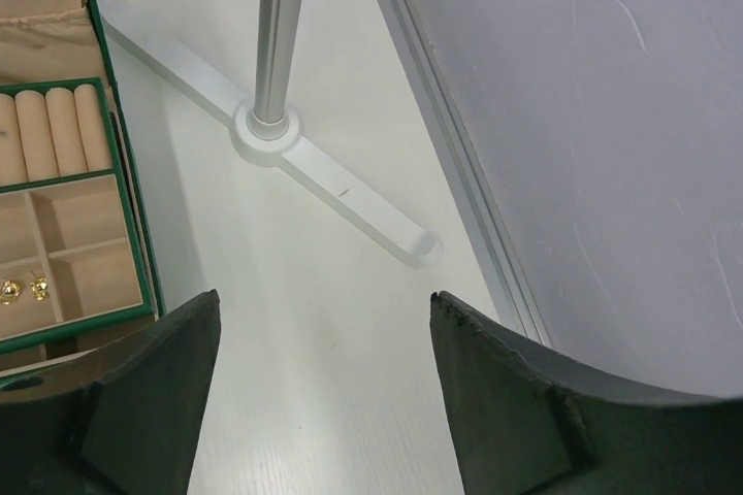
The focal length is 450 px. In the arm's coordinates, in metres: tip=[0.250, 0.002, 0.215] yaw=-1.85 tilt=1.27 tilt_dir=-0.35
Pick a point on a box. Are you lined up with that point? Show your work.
Box: at (124, 206)
Going straight down, the gripper lands at: (259, 367)
Offset right in the picture ~ -0.099 m
Offset up in the picture ~ 0.089 m
Picture right, in the arm's axes = (cos(yaw), sin(yaw)) = (cos(-1.85), sin(-1.85)) = (-0.276, -0.961)
Picture up, in the arm's axes = (-sin(yaw), cos(yaw)) = (0.961, -0.276)
Move = offset right * picture right + offset up * picture up = -0.099 * (-0.276, -0.961) + 0.089 * (0.961, -0.276) = (0.113, 0.071) m
Target = tip + move = (0.250, 0.002) + (0.113, 0.071) = (0.363, 0.073) m
Length of the move = sqrt(0.113**2 + 0.071**2) = 0.133 m
Lined up (within 0.02 m)? 0.133 >= 0.02, so no
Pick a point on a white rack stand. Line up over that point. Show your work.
White rack stand: at (284, 134)
Going straight down, the gripper lands at: (259, 367)
Offset right in the picture ~ 0.006 m
Offset up in the picture ~ 0.189 m
Picture right, in the arm's axes = (cos(yaw), sin(yaw)) = (cos(-1.85), sin(-1.85)) = (-0.276, -0.961)
Picture up, in the arm's axes = (-sin(yaw), cos(yaw)) = (0.961, -0.276)
Move = offset right * picture right + offset up * picture up = 0.006 * (-0.276, -0.961) + 0.189 * (0.961, -0.276) = (0.180, -0.058) m
Target = tip + move = (0.250, 0.002) + (0.180, -0.058) = (0.430, -0.056) m
Length of the move = sqrt(0.180**2 + (-0.058)**2) = 0.189 m
Lined up already (within 0.02 m)? 0.189 >= 0.02, so no
